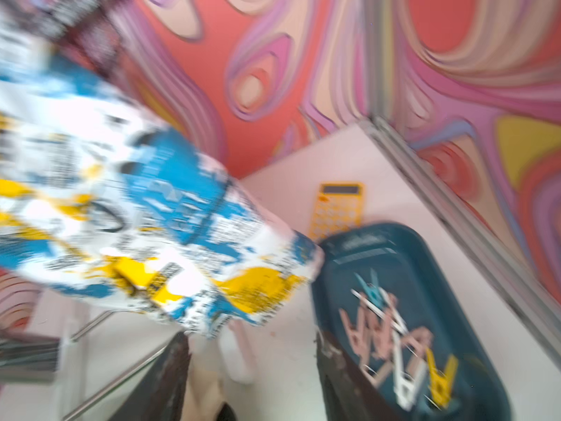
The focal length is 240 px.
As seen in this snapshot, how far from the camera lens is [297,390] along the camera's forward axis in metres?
0.358

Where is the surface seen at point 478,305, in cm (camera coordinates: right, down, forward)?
(25.9, 11.8, 35.3)

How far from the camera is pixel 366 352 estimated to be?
0.345m

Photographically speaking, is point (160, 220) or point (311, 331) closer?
point (160, 220)

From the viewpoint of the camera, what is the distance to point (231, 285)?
0.832ft

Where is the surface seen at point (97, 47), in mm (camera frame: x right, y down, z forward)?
(-348, -288, 403)

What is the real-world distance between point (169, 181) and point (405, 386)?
357mm

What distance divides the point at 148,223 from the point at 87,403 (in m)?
0.452

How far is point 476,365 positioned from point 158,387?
0.355 metres

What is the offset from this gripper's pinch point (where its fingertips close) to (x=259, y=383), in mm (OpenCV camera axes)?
(-24, 207, 281)

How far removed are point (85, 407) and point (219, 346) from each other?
32.0 cm

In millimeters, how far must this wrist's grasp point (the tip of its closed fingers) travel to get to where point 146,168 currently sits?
121

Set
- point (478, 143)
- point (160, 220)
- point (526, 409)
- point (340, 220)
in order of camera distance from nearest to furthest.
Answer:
point (160, 220)
point (526, 409)
point (478, 143)
point (340, 220)

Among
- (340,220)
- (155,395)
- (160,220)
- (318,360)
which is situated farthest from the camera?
(340,220)

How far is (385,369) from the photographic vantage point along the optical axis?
0.331m

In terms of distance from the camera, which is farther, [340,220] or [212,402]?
[340,220]

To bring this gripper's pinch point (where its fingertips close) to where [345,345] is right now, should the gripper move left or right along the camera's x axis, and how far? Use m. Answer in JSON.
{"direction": "right", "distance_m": 0.105}

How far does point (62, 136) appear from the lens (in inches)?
5.99

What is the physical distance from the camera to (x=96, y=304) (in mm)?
414

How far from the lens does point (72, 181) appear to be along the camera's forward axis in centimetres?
17.9

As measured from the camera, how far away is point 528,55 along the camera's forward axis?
0.831 feet

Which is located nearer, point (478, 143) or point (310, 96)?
point (478, 143)

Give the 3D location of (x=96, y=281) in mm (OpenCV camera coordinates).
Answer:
(-303, 110, 352)

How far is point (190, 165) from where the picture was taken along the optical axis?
0.158 m

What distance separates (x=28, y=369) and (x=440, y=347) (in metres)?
0.744

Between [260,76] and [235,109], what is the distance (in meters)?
0.088

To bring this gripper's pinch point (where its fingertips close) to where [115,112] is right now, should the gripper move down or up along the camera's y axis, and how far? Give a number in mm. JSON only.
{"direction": "up", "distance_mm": 103}
